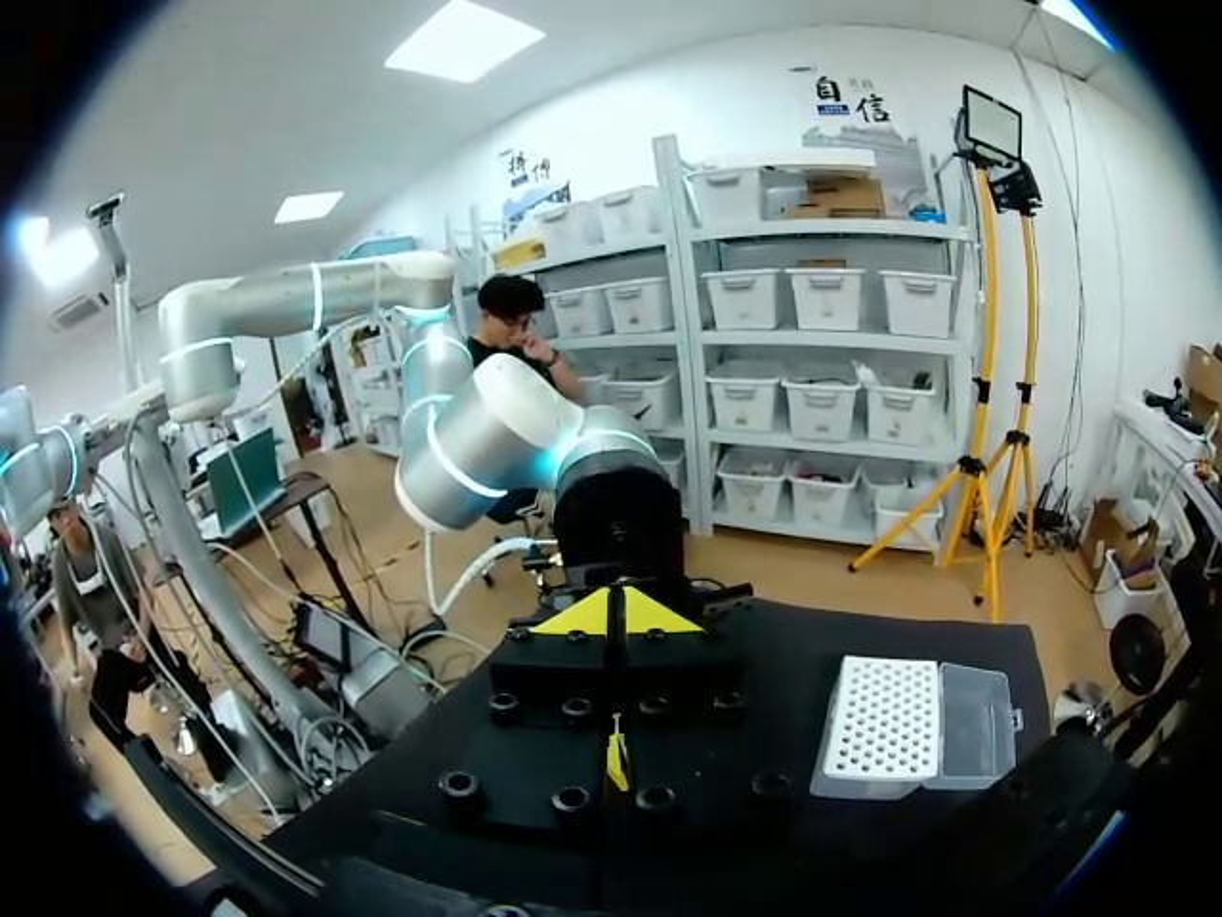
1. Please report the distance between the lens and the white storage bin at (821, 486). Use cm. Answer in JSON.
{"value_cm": 150.8}
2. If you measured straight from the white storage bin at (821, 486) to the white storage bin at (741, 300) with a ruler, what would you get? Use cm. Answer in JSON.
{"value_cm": 81.0}
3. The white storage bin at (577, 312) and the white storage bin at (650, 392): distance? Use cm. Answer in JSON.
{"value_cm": 53.5}
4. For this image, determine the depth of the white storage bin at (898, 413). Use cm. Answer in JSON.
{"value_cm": 122.1}
